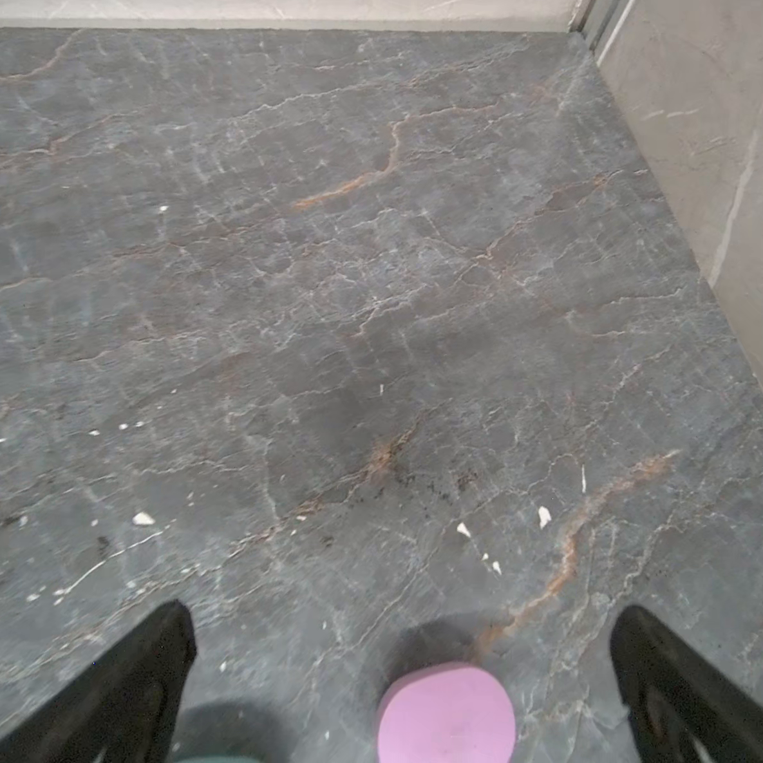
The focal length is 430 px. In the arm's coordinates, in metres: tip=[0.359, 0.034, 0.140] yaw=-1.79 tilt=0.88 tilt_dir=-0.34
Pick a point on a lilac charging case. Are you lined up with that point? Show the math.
Lilac charging case: at (446, 713)
Going straight down, the gripper lands at: (362, 598)
Gap right in the image ≈ 0.035 m
Gap up in the image ≈ -0.040 m
Image right, in the arm's axes = (cos(yaw), sin(yaw)) = (cos(-1.79), sin(-1.79)) = (-0.217, -0.976)
Image up, in the arm's axes = (-sin(yaw), cos(yaw)) = (0.976, -0.217)
Move = gap right × image right + gap up × image up = 0.035 × (-0.217, -0.976) + (-0.040) × (0.976, -0.217) = (-0.047, -0.025) m
Goal = tip + move = (0.359, 0.034) + (-0.047, -0.025) = (0.312, 0.009) m
Distance to move = √((-0.047)² + (-0.025)²) = 0.053 m
Lined up (within 0.02 m)? 0.053 ≥ 0.02, so no
